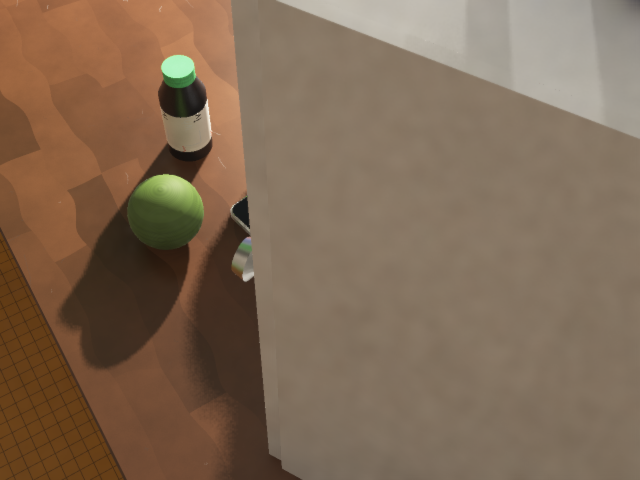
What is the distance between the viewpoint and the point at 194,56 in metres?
0.942

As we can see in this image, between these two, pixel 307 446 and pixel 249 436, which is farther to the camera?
pixel 249 436

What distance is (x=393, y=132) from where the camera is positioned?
1.002 feet

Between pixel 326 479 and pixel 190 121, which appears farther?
pixel 190 121

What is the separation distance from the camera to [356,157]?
0.327 metres

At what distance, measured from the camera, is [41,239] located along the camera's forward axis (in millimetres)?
798

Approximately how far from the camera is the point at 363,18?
11.04 inches

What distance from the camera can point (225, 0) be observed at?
997 millimetres

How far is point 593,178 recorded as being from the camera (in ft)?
0.898

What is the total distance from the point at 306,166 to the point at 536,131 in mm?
108

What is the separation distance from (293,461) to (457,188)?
0.394 metres

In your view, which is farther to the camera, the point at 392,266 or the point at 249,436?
the point at 249,436

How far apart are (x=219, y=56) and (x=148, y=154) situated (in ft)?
0.517

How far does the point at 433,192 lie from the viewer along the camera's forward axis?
32.0 centimetres

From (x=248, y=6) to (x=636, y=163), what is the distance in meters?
0.143

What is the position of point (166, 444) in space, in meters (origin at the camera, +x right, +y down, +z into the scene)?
(-0.125, 0.167, 0.687)

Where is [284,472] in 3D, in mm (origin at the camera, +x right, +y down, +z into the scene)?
(-29, 187, 676)

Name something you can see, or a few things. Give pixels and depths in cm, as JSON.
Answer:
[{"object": "ball", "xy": [165, 212], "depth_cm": 74.2}]
